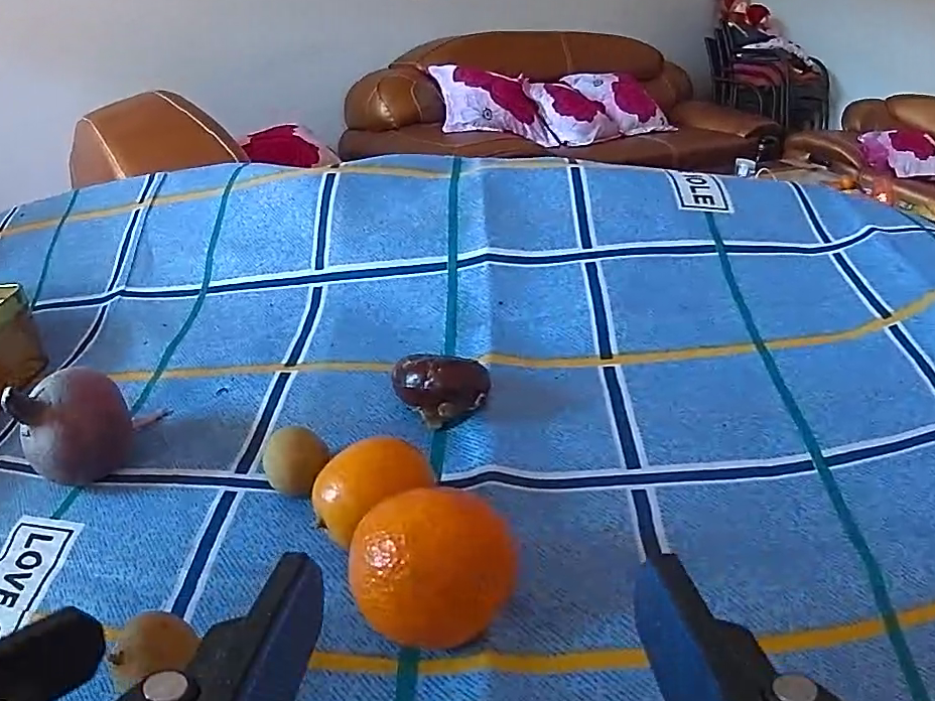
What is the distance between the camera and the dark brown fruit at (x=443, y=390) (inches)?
About 9.4 in
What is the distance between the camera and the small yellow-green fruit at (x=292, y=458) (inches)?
About 8.4 in
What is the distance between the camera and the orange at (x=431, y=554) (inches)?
About 5.9 in
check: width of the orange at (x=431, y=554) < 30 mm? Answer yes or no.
No
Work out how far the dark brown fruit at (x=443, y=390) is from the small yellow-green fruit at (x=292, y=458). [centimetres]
About 6.3 cm
